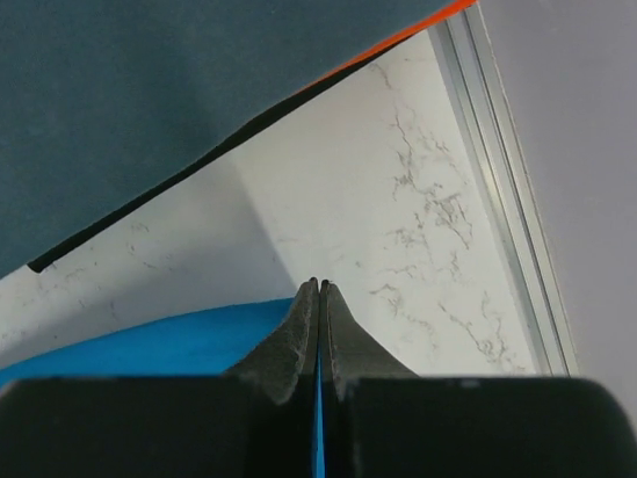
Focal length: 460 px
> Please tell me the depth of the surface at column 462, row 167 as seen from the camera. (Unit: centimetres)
approximately 23.8 cm
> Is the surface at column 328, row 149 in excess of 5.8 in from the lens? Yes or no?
yes
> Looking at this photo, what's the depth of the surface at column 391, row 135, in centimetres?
approximately 22.1 cm
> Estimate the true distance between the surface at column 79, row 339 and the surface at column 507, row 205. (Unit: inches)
approximately 8.8 in
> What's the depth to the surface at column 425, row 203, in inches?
approximately 9.2 in
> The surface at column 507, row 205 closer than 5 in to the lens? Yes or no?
no
